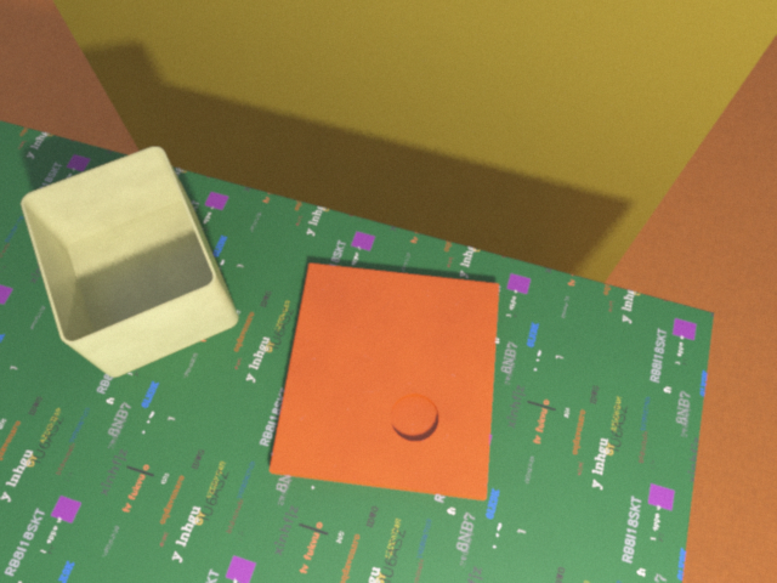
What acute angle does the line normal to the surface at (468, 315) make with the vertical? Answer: Roughly 0 deg.
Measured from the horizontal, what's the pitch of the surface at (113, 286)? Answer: Roughly 0 deg.
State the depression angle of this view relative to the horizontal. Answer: Roughly 66 deg.
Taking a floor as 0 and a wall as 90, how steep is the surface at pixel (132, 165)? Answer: Roughly 90 deg.
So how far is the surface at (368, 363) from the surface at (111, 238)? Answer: Roughly 13 in.
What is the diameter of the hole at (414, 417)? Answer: Roughly 2 in.
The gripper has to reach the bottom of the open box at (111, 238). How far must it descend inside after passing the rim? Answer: Roughly 4 in.
